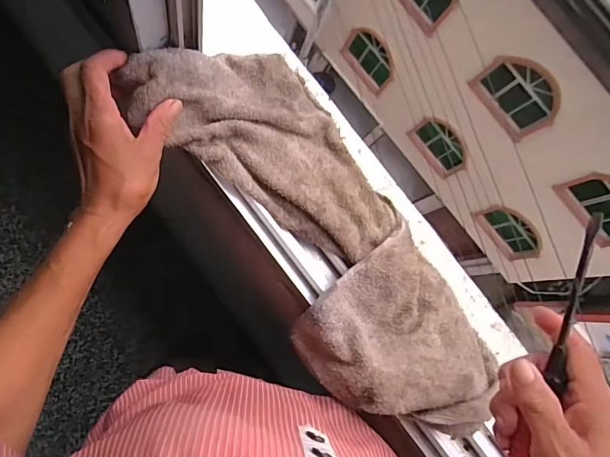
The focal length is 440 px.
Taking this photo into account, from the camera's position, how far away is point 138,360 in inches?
46.42

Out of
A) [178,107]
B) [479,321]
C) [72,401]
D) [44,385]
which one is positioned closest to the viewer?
[44,385]

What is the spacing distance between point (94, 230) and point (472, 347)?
1.237 feet

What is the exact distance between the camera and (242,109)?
425mm

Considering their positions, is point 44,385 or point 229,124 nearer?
point 44,385

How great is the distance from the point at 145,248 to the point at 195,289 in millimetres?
182

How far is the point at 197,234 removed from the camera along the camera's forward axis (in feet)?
3.934

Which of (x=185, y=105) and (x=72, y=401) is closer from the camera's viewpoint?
(x=185, y=105)

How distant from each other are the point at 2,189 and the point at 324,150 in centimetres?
107.9

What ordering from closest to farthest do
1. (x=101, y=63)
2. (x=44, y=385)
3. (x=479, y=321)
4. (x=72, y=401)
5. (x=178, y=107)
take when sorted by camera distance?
(x=44, y=385), (x=101, y=63), (x=178, y=107), (x=479, y=321), (x=72, y=401)

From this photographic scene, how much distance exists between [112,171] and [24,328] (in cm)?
14.0

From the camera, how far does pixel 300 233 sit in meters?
0.437

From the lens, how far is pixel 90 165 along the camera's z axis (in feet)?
1.133

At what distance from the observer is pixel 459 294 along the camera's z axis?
50.8 cm

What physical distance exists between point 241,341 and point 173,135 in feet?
2.989

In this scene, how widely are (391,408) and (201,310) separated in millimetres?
917

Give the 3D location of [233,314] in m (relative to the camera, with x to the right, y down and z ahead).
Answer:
(-0.205, 0.245, 1.218)

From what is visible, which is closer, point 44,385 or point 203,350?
point 44,385

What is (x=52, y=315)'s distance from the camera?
314 millimetres

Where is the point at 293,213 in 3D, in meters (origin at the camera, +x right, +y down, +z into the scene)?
(-0.013, -0.014, 0.437)

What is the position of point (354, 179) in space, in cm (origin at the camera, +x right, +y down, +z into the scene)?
(4.7, -4.8, 47.2)

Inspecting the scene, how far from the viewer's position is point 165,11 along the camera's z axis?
1.177 ft

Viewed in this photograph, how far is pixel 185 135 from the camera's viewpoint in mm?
400
